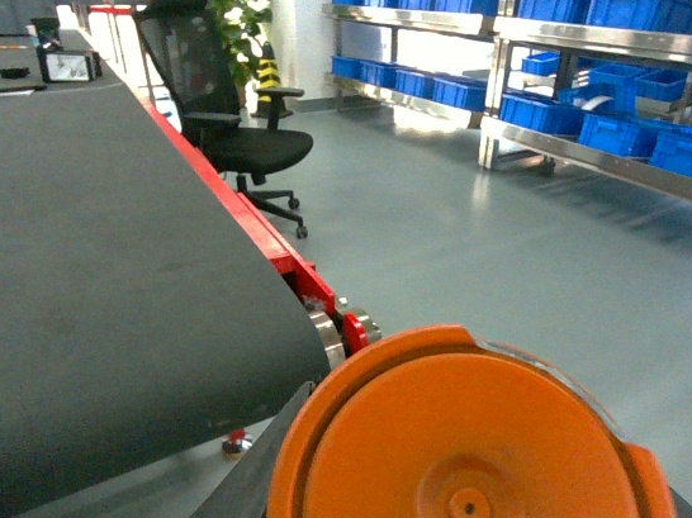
Measured from the camera, the orange cap at (473, 474) is 0.06 meters away.
Measured from the camera, pixel (94, 261) is 0.61 meters away.
Measured from the camera, pixel (275, 372) is 0.48 meters away.
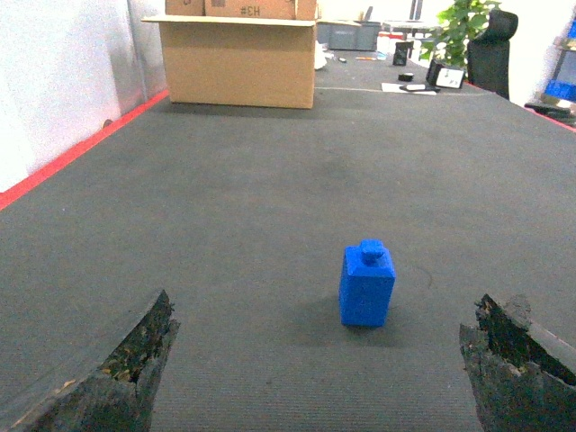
Measured from the camera, pixel (504, 132) is 1.03 meters away.
Measured from the camera, pixel (96, 20) is 0.90 meters away.
Measured from the camera, pixel (170, 35) is 1.06 meters away.
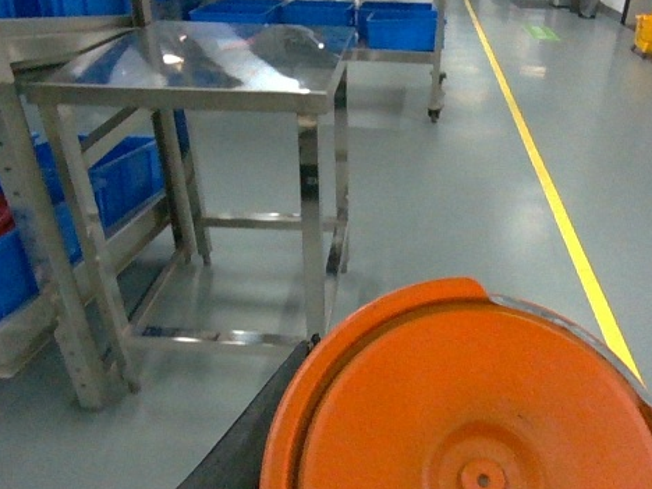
Measured from the camera, the orange cap at (485, 433) is 0.07 meters away.
Measured from the camera, pixel (367, 336) is 0.07 meters away.
Measured from the camera, pixel (339, 449) is 0.07 meters away.
